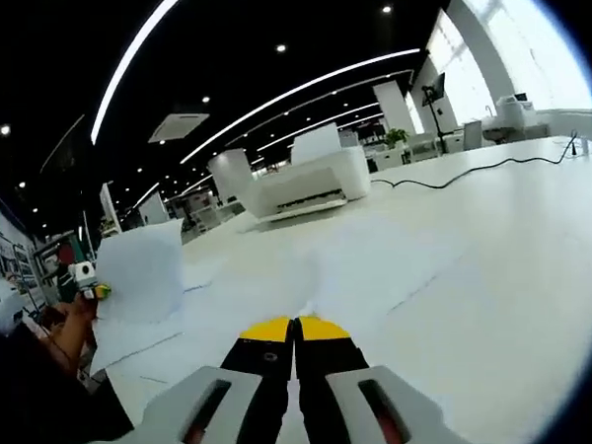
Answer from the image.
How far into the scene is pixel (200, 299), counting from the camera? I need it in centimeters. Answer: 29.2cm
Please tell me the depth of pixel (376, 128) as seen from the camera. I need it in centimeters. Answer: 520.6cm
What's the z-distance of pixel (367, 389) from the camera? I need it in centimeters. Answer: 4.8cm
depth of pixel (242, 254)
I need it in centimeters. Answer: 46.4cm
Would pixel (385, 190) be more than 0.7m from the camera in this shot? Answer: Nope
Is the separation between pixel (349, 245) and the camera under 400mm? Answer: Yep
